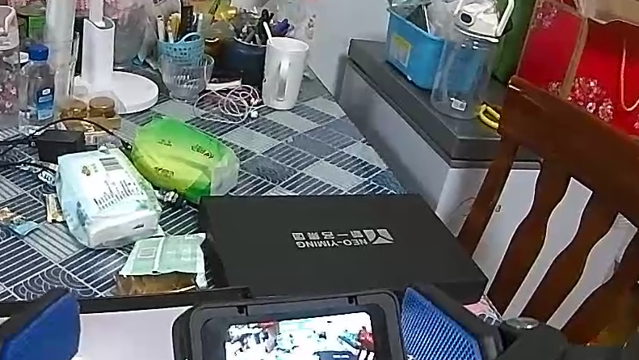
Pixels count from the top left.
**Question:** Pushing the green tissue pack from its right side in the image, would it travel toward the edge or the middle of the photo?
**Answer:** the edge

**Question:** If the white mug were moved slightly leftward in the frame, would it get farther from the green tissue pack in the image?
**Answer:** no

**Question:** Splitting the image with a vertical line between the desk lamp and the white mug, is the desk lamp in the left or right part?
**Answer:** left

**Question:** If the desk lamp were pushed to the right in the image, would it end up nearer the photo's centre?
**Answer:** yes

**Question:** A curtain is lowered over the photo from its top edge. Which of the green tissue pack or the white mug gets covered first?
**Answer:** the white mug

